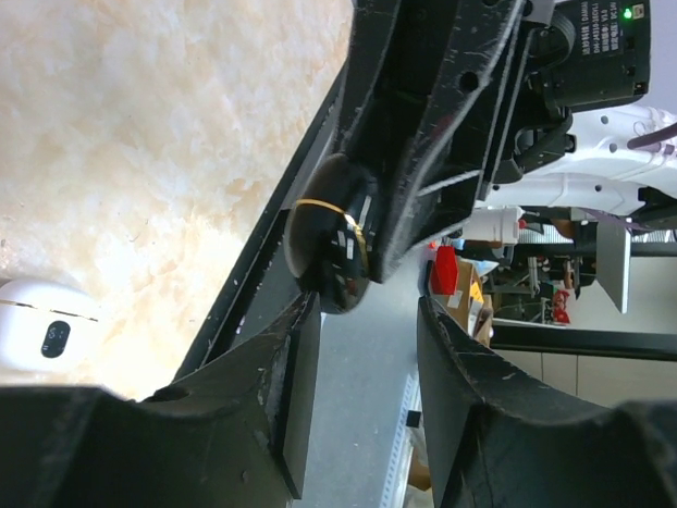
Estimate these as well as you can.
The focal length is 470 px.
Does the end effector need a leftward or rightward shift to align with the white charging case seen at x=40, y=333?
Answer:
left
Along the tool's pointing axis, how far past the tip is the white charging case? Report lengths in cm. Leave out the unit.
Answer:
3.3
